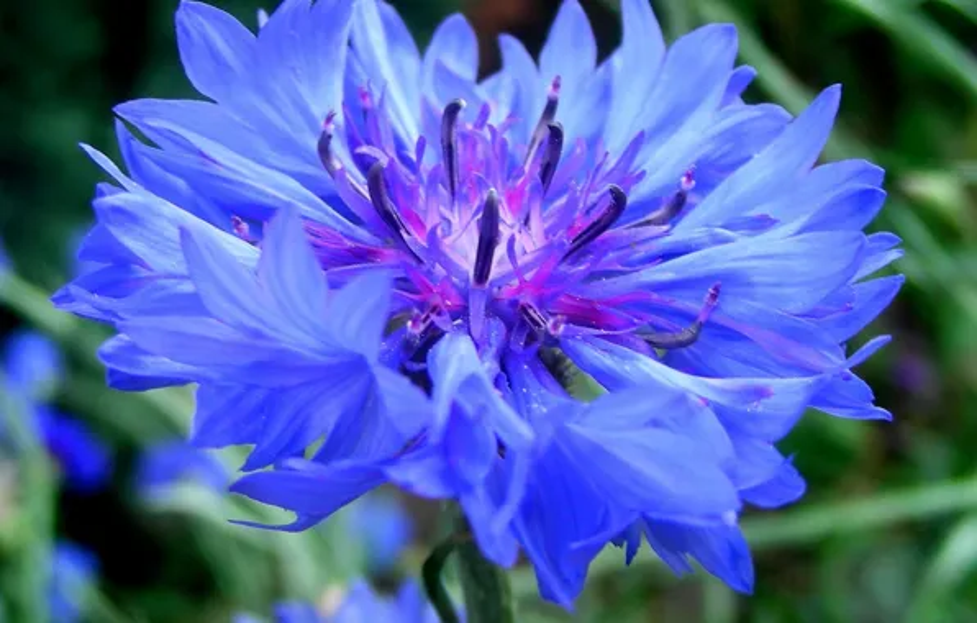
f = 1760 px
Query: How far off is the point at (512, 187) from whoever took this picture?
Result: 3.9 inches
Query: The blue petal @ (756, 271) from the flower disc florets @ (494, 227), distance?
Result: 0.6 inches
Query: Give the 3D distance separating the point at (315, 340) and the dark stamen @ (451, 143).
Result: 0.9 inches
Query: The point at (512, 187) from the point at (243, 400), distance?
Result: 0.9 inches
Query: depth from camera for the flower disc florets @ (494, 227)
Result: 3.7 inches
